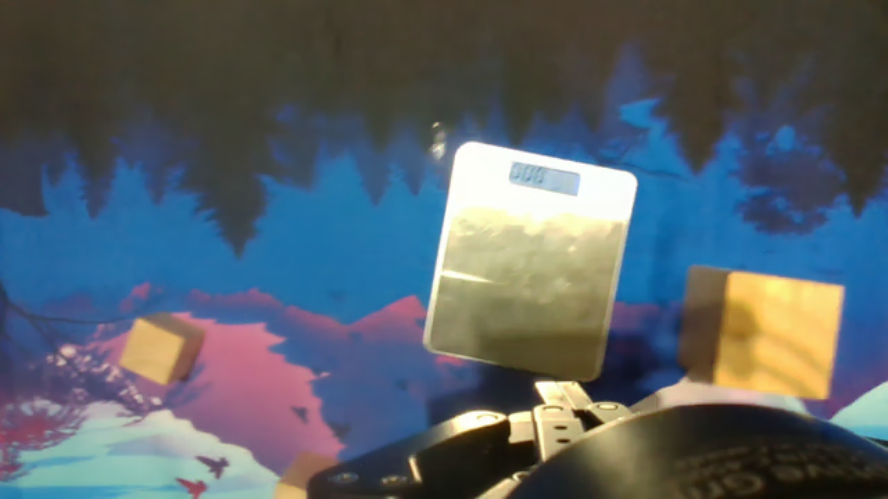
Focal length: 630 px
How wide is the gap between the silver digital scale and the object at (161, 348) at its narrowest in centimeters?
13.2
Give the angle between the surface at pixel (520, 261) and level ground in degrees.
1
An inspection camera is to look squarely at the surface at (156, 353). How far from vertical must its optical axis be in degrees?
5
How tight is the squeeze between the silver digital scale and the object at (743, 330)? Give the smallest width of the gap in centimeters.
4.1
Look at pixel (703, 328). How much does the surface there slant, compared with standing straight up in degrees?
2
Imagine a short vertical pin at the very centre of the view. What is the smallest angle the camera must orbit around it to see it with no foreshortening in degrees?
87
